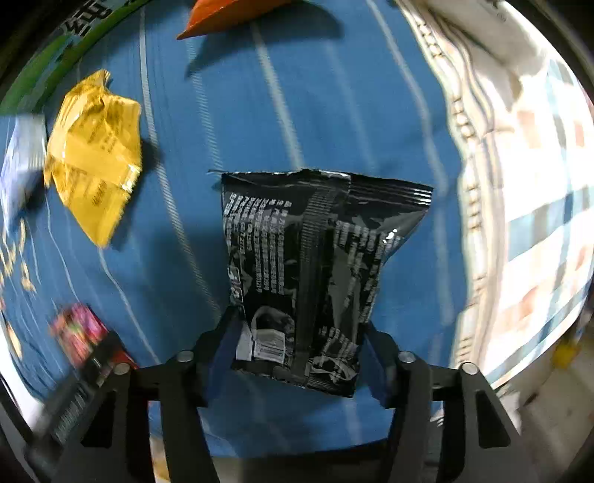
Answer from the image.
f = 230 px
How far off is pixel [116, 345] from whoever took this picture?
Looks like 12.6 cm.
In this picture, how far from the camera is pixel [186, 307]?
I'd say 11.6 cm.
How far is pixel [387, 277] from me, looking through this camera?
The camera is 10.6 cm from pixel [387, 277].
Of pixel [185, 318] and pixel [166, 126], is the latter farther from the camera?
No.
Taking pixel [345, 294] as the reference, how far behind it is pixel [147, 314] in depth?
About 3.3 cm.
